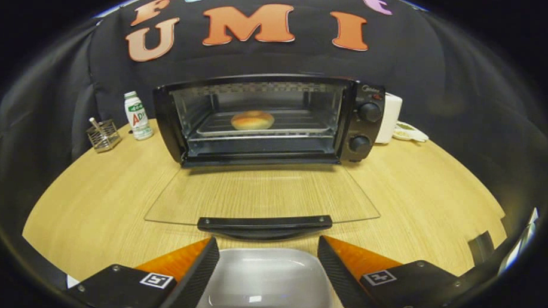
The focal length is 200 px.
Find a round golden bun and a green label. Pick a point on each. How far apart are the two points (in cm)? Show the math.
Round golden bun: at (252, 120), depth ≈ 32.0 cm
Green label: at (138, 116), depth ≈ 46.4 cm
Difference in the image plane ≈ 37.1 cm
Depth difference = 46.4 - 32.0 = 14.4 cm
Straight-line distance = √(difference in the image plane² + depth difference²) = √(37.1² + 14.4²) = 39.8 cm
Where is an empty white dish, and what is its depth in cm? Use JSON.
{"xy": [262, 289], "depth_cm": 16.9}
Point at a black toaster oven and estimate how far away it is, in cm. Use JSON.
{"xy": [367, 125], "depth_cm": 27.5}
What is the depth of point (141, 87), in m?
0.778
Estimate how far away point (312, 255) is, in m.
0.193
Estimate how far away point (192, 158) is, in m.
0.329
